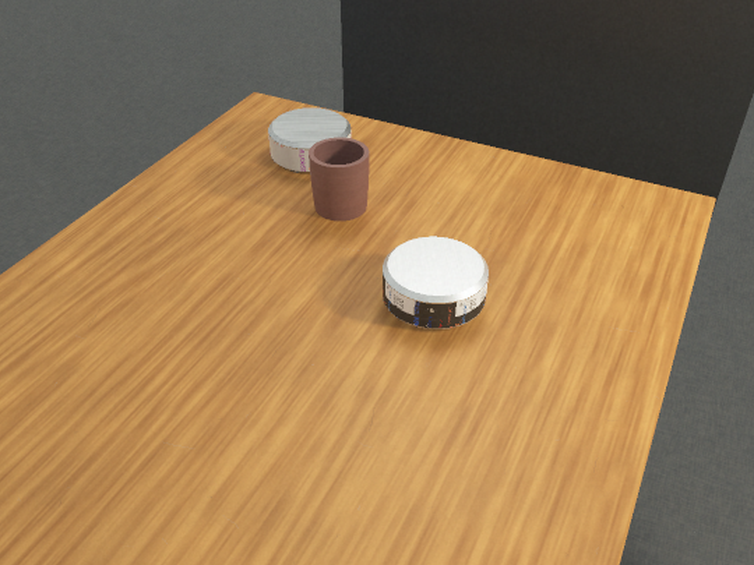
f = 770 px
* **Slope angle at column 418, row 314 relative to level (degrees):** 90 degrees
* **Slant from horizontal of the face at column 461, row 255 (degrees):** 0 degrees
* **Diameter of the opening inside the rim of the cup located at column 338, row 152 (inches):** 1.8 inches
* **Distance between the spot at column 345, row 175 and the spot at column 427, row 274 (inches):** 5.6 inches
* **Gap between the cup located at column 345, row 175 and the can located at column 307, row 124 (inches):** 1.4 inches
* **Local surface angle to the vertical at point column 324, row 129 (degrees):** 90 degrees
